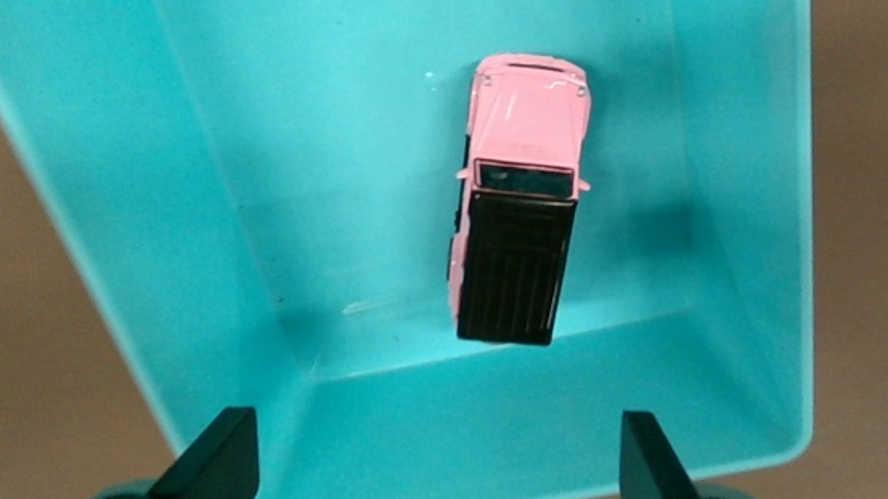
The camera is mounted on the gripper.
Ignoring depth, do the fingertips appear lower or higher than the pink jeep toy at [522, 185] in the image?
lower
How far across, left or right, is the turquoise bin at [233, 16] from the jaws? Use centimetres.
left: 9.8
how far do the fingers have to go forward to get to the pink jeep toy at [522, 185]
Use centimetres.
9.7
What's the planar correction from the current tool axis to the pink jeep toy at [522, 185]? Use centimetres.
right: 2.7, up: 5.5
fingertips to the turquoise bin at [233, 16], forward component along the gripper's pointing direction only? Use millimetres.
123
